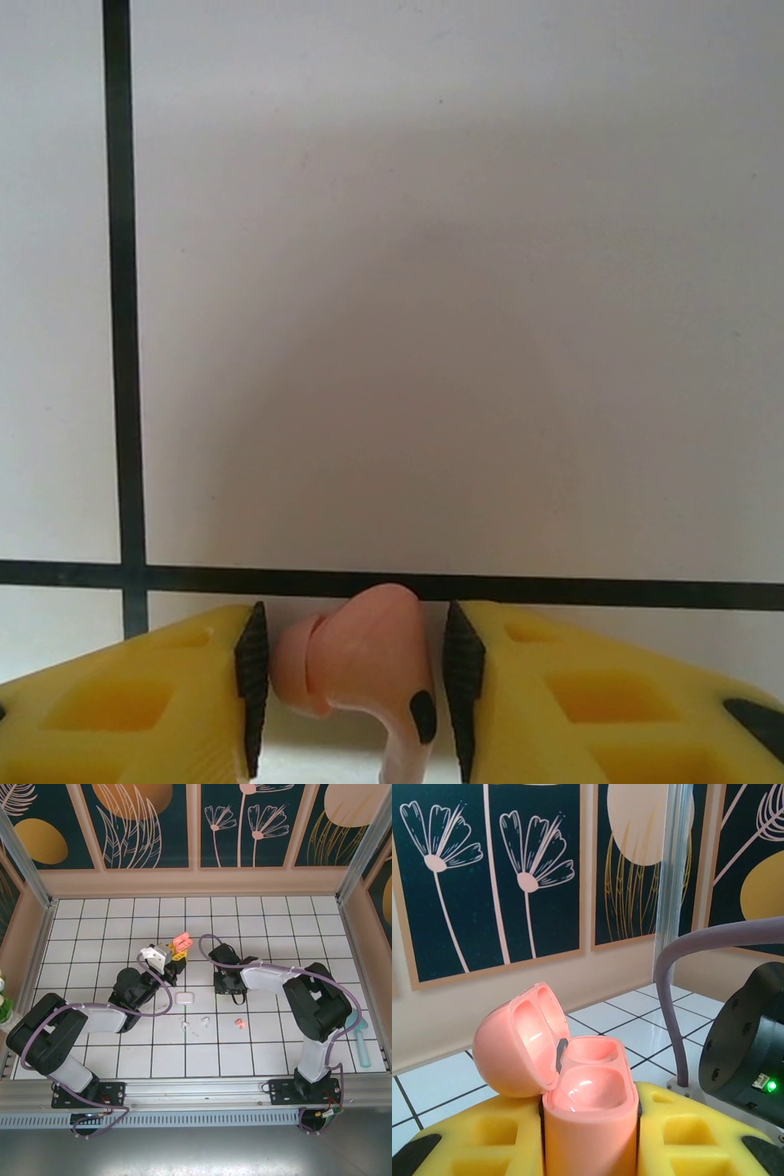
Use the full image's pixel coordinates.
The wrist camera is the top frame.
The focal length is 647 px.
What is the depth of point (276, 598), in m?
0.095
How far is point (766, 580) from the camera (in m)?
0.088
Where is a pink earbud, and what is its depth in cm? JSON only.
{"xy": [361, 653], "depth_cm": 8.5}
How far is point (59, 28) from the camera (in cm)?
9.0
